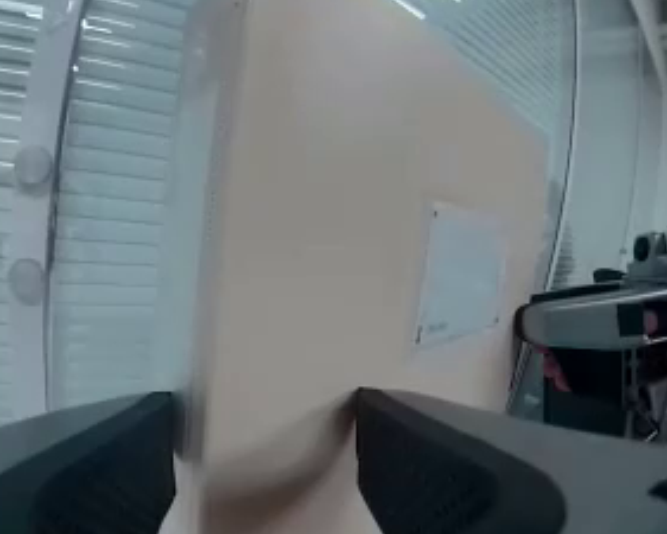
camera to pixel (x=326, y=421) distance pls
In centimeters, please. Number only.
10.5
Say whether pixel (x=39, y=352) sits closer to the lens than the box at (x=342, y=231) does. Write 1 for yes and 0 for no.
0
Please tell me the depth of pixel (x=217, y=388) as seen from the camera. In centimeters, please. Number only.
8.2
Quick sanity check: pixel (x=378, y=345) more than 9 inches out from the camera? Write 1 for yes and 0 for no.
0
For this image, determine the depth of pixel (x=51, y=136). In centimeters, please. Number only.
22.7
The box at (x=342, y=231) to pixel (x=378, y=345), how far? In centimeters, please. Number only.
3.8
